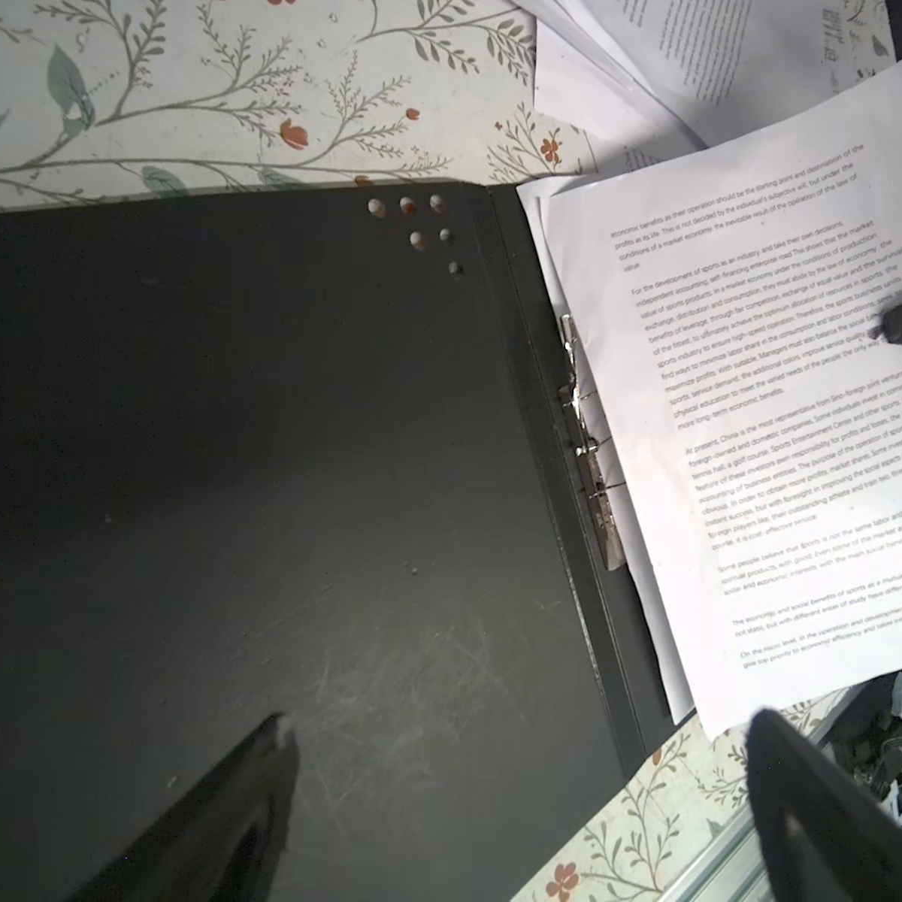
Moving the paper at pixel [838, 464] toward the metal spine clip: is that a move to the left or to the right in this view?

left

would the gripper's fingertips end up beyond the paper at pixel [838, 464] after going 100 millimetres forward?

no

